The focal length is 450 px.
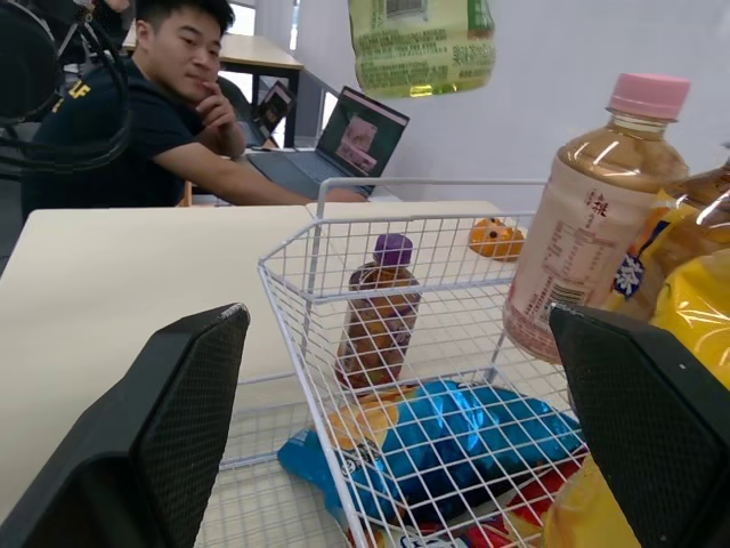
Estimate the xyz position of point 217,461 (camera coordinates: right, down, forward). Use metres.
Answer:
(-0.027, 0.034, 0.081)

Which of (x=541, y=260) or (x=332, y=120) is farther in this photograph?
(x=332, y=120)

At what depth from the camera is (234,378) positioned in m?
0.09

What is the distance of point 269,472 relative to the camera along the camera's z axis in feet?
1.09

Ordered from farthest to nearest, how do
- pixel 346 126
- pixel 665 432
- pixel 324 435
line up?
pixel 346 126 > pixel 324 435 > pixel 665 432

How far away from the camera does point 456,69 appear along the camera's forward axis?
178 mm

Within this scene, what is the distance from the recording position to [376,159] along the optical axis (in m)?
1.19

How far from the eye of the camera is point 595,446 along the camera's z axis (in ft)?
0.28

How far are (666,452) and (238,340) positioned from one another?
0.260 ft

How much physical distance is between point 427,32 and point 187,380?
0.532ft

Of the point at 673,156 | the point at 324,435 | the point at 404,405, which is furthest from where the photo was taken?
the point at 404,405

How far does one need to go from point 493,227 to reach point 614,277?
1.595 ft

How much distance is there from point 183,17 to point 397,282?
2.633 feet

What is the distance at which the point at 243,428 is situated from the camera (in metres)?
0.36

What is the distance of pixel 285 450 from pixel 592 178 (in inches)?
10.61

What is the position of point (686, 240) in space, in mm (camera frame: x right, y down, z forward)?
(126, -14, 174)

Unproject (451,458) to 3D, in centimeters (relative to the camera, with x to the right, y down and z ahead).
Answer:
(5.0, 10.8, 26.5)

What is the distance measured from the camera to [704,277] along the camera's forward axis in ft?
0.38

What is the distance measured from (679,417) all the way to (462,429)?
0.738 ft

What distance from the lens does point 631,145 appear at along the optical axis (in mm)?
209

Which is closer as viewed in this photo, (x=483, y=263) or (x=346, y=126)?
(x=483, y=263)

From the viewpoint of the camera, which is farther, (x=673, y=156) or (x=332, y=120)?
(x=332, y=120)

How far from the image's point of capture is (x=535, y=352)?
0.26 metres
